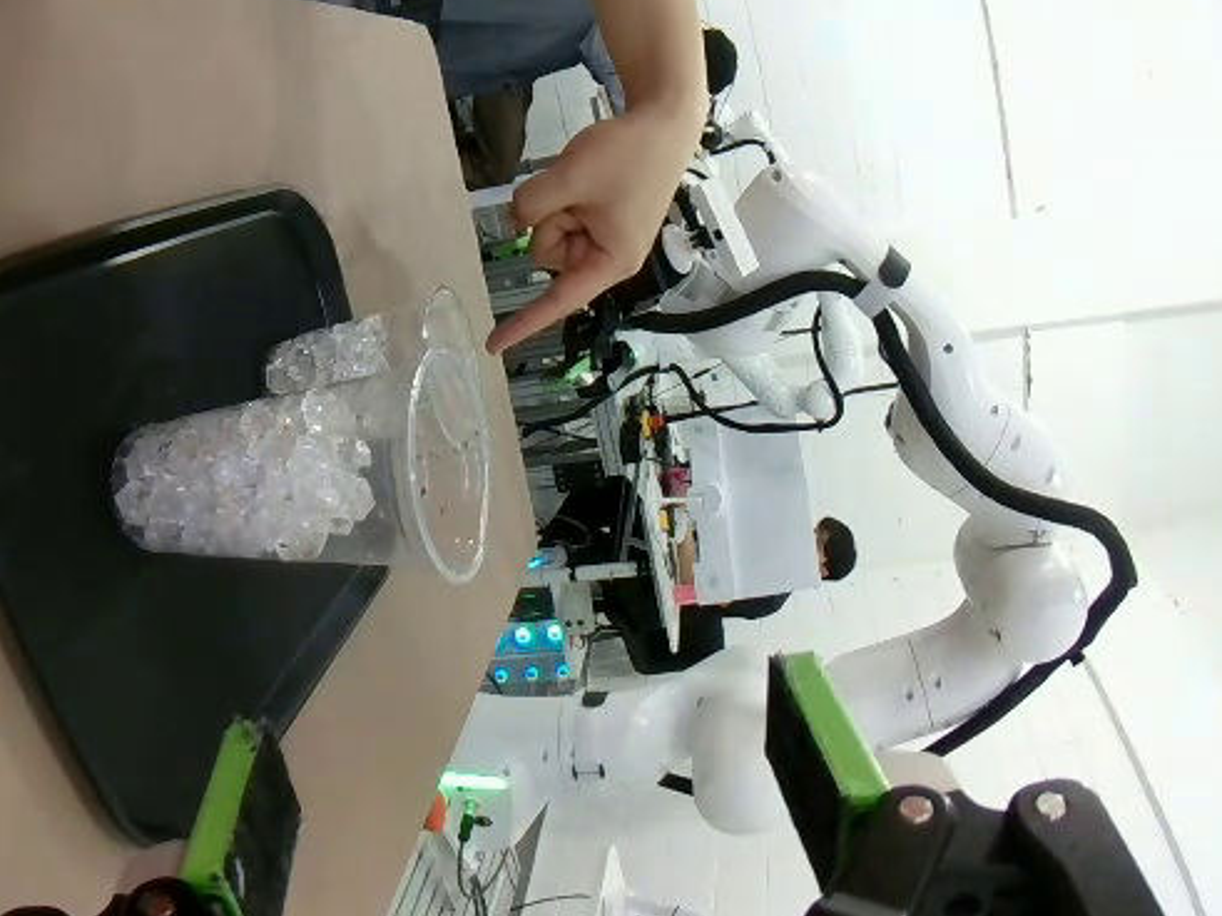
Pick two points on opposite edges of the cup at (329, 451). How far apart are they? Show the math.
Actual span ≈ 15.6 cm
Opposite edges: (134, 432), (486, 467)
Apparent span = √((486 − 134)² + (467 − 432)²) = 354 px
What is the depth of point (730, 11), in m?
3.547
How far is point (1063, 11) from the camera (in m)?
3.092
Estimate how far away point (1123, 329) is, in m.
3.558
